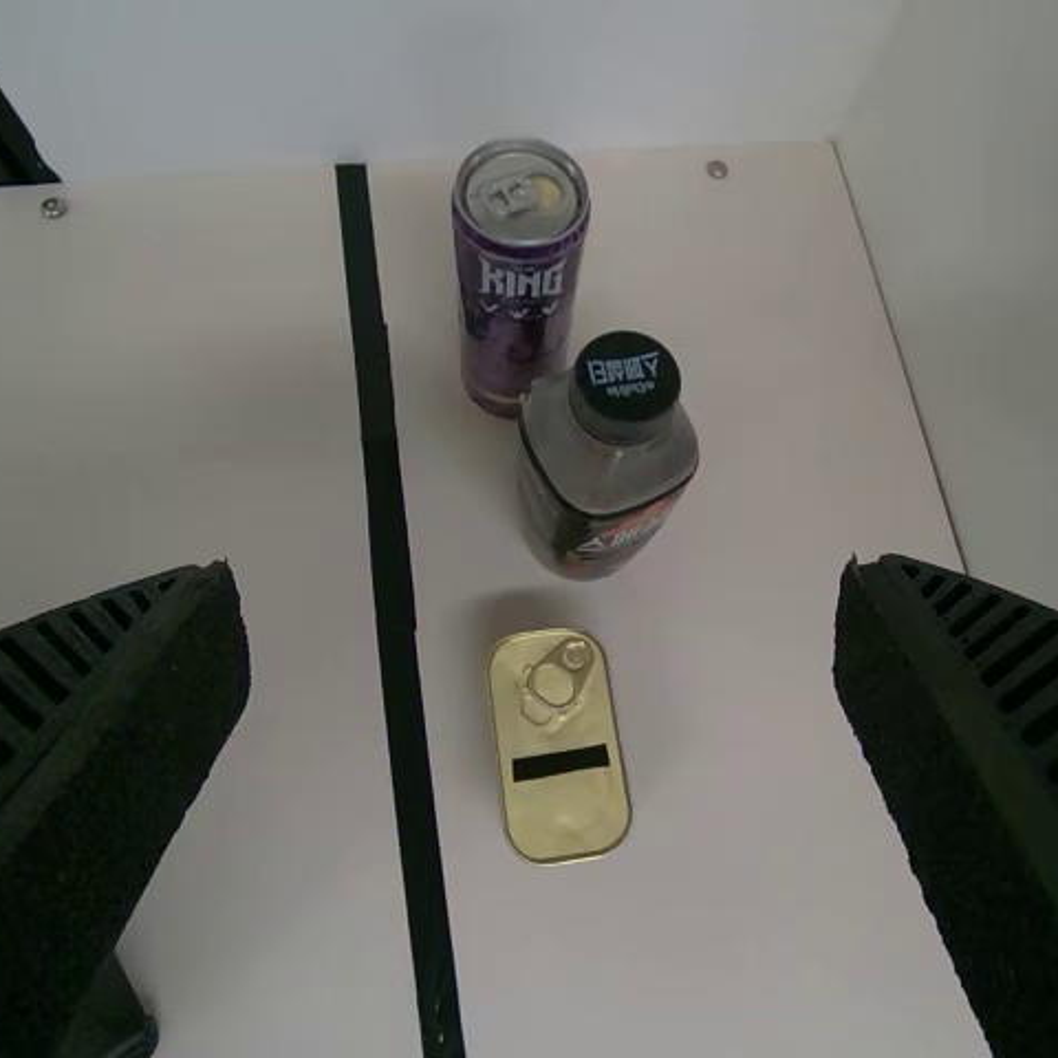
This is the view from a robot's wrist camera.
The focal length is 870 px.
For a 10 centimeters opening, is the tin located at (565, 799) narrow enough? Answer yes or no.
yes
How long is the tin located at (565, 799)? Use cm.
10.0 centimeters
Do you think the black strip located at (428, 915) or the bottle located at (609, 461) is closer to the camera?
the bottle
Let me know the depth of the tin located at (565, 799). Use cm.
37.5 centimeters
